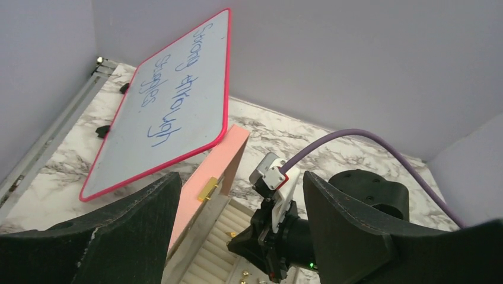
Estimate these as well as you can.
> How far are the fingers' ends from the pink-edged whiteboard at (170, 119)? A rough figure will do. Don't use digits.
twelve inches
